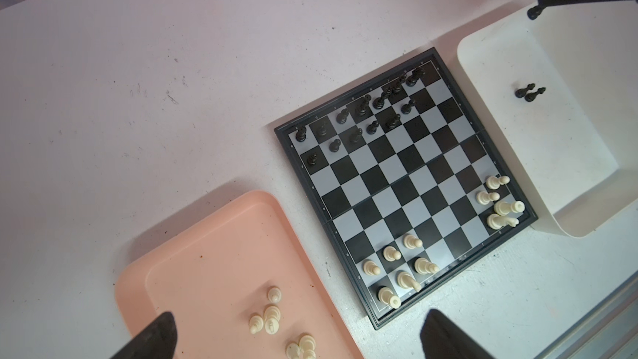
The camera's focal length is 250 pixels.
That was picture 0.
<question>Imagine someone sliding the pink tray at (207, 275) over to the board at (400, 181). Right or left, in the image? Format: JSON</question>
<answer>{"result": "right"}</answer>
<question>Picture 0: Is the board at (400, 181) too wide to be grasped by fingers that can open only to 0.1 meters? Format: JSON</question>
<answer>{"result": true}</answer>
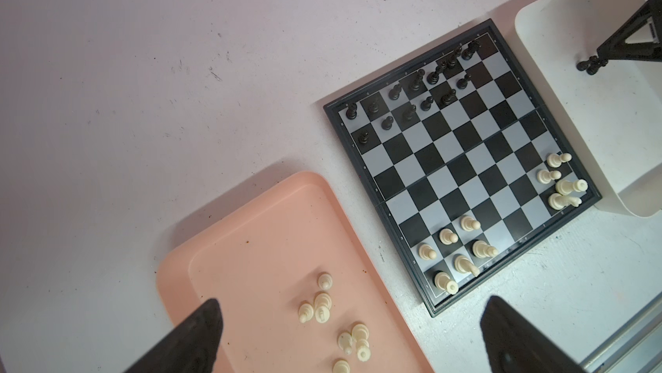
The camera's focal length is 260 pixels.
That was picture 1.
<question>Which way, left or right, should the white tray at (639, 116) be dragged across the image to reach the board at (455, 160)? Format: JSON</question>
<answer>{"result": "left"}</answer>
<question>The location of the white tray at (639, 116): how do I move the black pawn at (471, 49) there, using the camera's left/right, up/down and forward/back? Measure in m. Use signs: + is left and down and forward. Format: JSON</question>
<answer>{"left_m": -0.241, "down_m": 0.074, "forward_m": 0.026}</answer>
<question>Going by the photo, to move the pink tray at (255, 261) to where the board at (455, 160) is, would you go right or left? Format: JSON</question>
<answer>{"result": "right"}</answer>
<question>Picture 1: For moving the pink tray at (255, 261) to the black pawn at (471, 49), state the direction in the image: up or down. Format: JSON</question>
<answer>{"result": "up"}</answer>
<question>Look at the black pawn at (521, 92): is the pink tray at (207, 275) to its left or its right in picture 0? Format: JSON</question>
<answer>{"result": "left"}</answer>
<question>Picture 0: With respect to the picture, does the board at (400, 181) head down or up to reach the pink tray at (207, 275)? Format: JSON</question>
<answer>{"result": "down"}</answer>
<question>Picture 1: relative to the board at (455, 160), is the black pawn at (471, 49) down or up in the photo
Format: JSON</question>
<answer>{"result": "up"}</answer>
